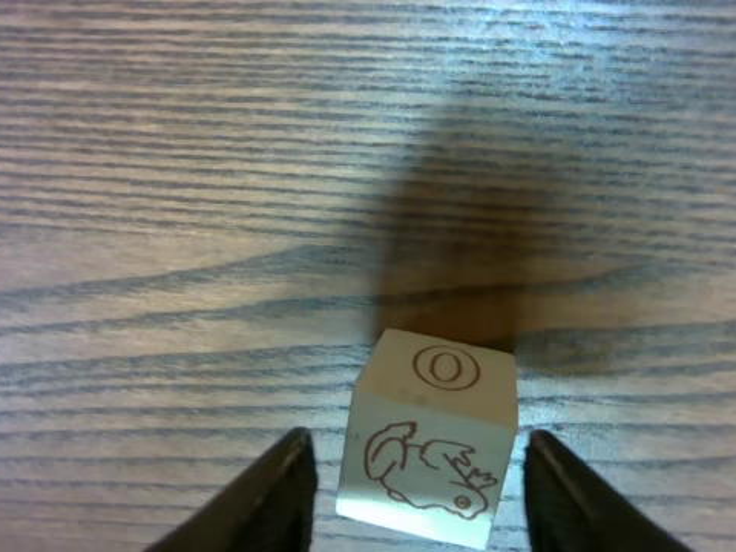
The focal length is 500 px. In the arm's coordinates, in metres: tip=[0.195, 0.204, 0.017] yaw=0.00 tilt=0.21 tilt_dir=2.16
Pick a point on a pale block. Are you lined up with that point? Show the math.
Pale block: at (433, 405)
Going straight down, the gripper lands at: (416, 456)
Offset right in the picture ≈ 0.003 m
Offset up in the picture ≈ 0.011 m
Picture right, in the arm's axes = (cos(yaw), sin(yaw)) = (cos(0.00), sin(0.00)) = (1.000, 0.000)
Picture up, in the arm's axes = (-sin(yaw), cos(yaw)) = (0.000, 1.000)
Move = offset right · picture right + offset up · picture up = 0.003 · (1.000, 0.000) + 0.011 · (0.000, 1.000) = (0.003, 0.011) m
Target = tip + move = (0.195, 0.204) + (0.003, 0.011) = (0.198, 0.215) m
Distance to move = √(0.003² + 0.011²) = 0.011 m
Lined up (within 0.02 m)? 0.011 < 0.02, so yes
